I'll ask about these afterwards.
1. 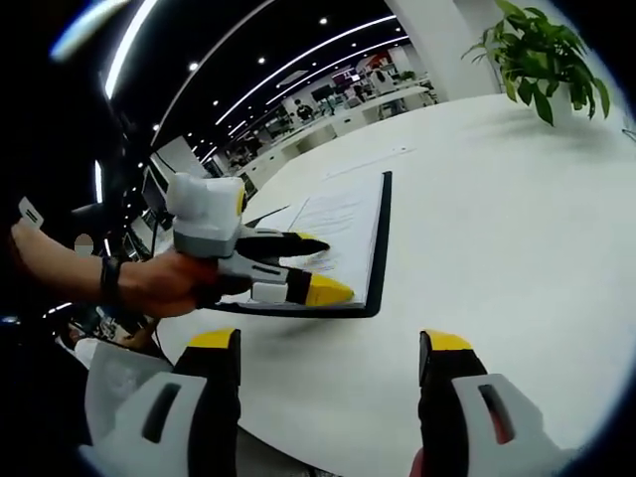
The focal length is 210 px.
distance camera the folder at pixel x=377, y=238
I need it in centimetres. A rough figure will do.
It's about 27 centimetres away.
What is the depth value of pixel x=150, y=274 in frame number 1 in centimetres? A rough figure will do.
About 15 centimetres.
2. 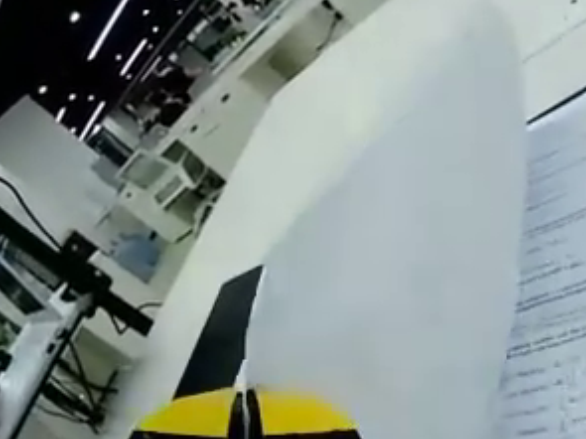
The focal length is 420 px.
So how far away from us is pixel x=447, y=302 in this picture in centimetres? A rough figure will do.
The camera is 23 centimetres from pixel x=447, y=302.
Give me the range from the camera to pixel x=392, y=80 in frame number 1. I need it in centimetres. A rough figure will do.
Pixel x=392, y=80 in frame number 1 sits about 327 centimetres away.
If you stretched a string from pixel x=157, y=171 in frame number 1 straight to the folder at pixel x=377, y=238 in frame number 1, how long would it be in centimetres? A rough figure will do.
I'd say 72 centimetres.
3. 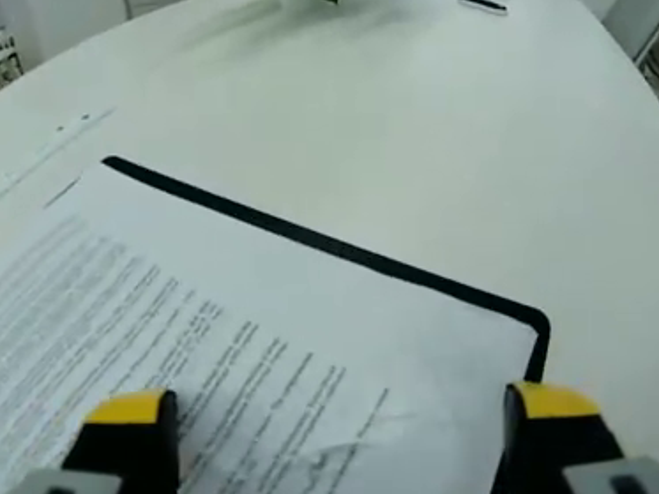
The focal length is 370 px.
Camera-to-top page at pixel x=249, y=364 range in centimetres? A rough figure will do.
The camera is 13 centimetres from the top page at pixel x=249, y=364.
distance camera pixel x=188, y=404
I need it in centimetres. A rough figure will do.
That's 12 centimetres.
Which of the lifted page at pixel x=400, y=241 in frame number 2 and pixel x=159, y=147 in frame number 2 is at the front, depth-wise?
That's the lifted page at pixel x=400, y=241 in frame number 2.
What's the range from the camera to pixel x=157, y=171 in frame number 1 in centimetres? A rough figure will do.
Somewhere near 51 centimetres.
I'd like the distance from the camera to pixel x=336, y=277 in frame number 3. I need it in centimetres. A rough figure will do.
Approximately 16 centimetres.
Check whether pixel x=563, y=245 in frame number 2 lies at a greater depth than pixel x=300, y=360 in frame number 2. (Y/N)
N
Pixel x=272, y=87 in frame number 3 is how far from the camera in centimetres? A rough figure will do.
Maybe 32 centimetres.
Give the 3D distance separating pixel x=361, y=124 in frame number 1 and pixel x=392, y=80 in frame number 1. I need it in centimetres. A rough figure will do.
Looks like 258 centimetres.
